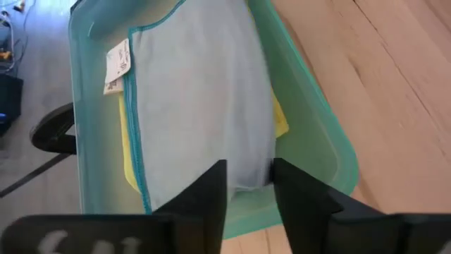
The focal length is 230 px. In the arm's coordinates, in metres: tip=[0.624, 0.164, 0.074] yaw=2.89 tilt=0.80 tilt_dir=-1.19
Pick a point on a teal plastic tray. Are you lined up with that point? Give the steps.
Teal plastic tray: at (320, 141)
Going straight down, the gripper lands at: (289, 176)
Gap right in the image ≈ 0.024 m
Gap up in the image ≈ 0.023 m
Image right, in the arm's axes = (cos(yaw), sin(yaw)) = (cos(2.89), sin(2.89)) = (-0.969, 0.249)
Image up, in the arm's axes = (-sin(yaw), cos(yaw)) = (-0.249, -0.969)
Move = gap right × image right + gap up × image up = 0.024 × (-0.969, 0.249) + 0.023 × (-0.249, -0.969) = (-0.029, -0.016) m
New position = tip + move = (0.624, 0.164) + (-0.029, -0.016) = (0.595, 0.148) m
Distance to move = √((-0.029)² + (-0.016)²) = 0.033 m
Lined up (within 0.02 m)? 0.033 ≥ 0.02, so no
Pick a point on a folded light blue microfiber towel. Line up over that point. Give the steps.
Folded light blue microfiber towel: at (201, 106)
Going straight down, the gripper lands at: (289, 176)
Gap right in the image ≈ -0.052 m
Gap up in the image ≈ 0.052 m
Image right, in the arm's axes = (cos(yaw), sin(yaw)) = (cos(2.89), sin(2.89)) = (-0.969, 0.249)
Image up, in the arm's axes = (-sin(yaw), cos(yaw)) = (-0.249, -0.969)
Move = gap right × image right + gap up × image up = -0.052 × (-0.969, 0.249) + 0.052 × (-0.249, -0.969) = (0.037, -0.063) m
New position = tip + move = (0.624, 0.164) + (0.037, -0.063) = (0.661, 0.101) m
Distance to move = √(0.037² + (-0.063)²) = 0.073 m
Lined up already (within 0.02 m)? 0.073 ≥ 0.02, so no
